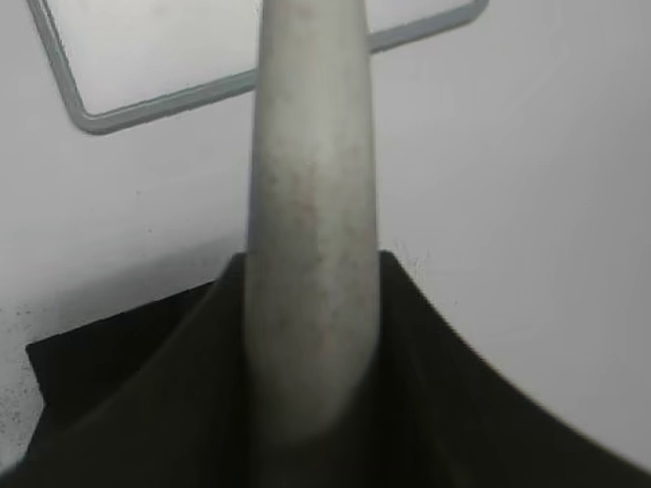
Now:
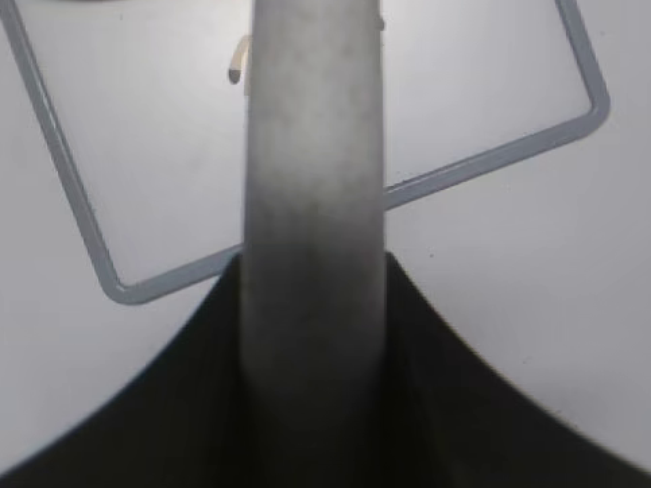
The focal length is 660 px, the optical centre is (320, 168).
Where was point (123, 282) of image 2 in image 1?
[89, 112]
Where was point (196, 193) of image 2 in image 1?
[158, 40]
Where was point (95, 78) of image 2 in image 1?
out of view
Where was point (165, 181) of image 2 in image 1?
[131, 27]
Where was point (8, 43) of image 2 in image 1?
out of view
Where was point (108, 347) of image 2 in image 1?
[71, 171]
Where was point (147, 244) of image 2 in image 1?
[112, 81]
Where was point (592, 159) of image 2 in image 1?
[472, 39]
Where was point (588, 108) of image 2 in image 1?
out of view
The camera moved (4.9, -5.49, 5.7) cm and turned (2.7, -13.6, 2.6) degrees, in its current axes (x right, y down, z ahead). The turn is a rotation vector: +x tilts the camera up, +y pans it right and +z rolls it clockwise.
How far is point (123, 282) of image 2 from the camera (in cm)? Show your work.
In image 1: (89, 112)
Lens distortion: small
Without the rotation = (89, 112) rotated by (-2.7, 13.6, -2.6) degrees = (253, 152)
Disparity in x = 253 - 123 = 130 px
Pixels from centre = 253 - 320 = -67 px
Depth = (focal length × move right - pixels from centre × move ahead) / disparity = (660 × 4.9 - (-67) × 5.7) / 130 = (3234 - (-381.9)) / 130 = 3615.9 / 130 = 27.8 cm
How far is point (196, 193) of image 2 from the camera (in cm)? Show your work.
In image 1: (158, 40)
Lens distortion: small
Without the rotation = (158, 40) rotated by (-2.7, 13.6, -2.6) degrees = (314, 79)
Disparity in x = 314 - 196 = 118 px
Pixels from centre = 314 - 320 = -6 px
Depth = (focal length × move right - pixels from centre × move ahead) / disparity = (660 × 4.9 - (-6) × 5.7) / 118 = (3234 - (-34.2)) / 118 = 3268.2 / 118 = 27.7 cm
